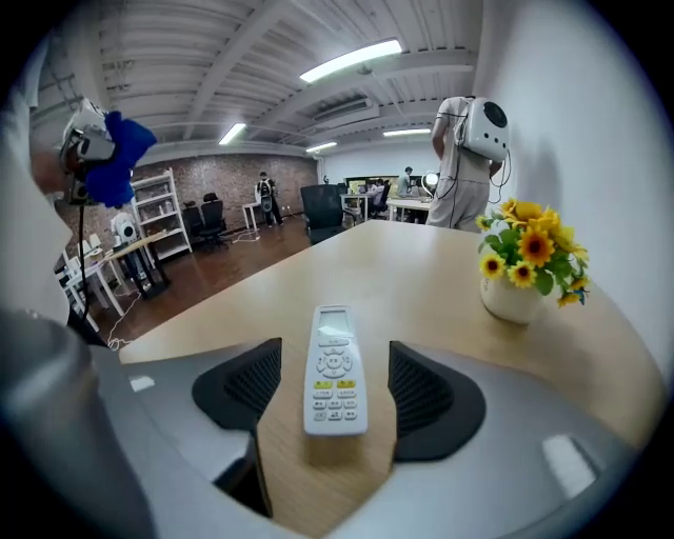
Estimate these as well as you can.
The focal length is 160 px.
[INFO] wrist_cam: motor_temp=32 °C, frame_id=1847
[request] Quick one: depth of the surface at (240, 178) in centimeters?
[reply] 388cm
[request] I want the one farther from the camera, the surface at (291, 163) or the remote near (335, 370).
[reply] the surface at (291, 163)
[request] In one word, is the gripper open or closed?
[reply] Open
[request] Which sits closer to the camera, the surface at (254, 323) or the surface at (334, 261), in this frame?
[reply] the surface at (254, 323)
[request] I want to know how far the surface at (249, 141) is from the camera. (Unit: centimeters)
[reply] 343cm
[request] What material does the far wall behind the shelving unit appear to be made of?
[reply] The wall appears to be made of brick.
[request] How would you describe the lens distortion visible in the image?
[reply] Strong fisheye distortion with dark corners
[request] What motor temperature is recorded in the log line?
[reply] The recorded motor temperature is 32 °C.
